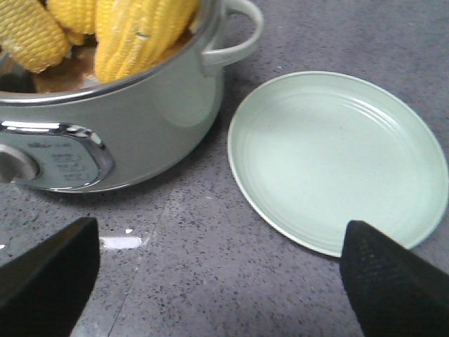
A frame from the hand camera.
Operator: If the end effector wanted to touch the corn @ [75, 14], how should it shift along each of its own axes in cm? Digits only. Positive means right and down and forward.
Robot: -12.8, -7.8, 23.0
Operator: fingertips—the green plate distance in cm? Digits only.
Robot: 24.5
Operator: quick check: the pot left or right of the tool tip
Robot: left
